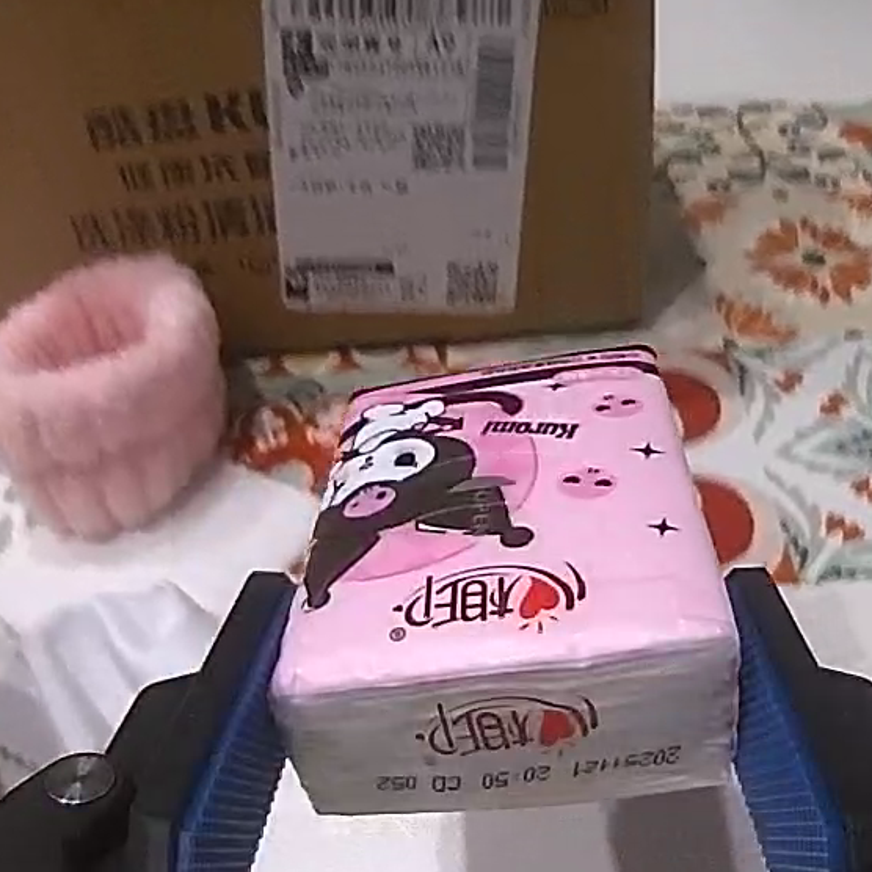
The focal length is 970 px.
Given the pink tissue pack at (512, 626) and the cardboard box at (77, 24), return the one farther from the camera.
the cardboard box

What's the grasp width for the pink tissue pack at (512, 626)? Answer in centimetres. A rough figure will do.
~5 cm

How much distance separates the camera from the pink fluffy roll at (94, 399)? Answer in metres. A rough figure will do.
~0.23 m

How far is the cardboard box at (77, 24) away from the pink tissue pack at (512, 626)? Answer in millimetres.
~215 mm

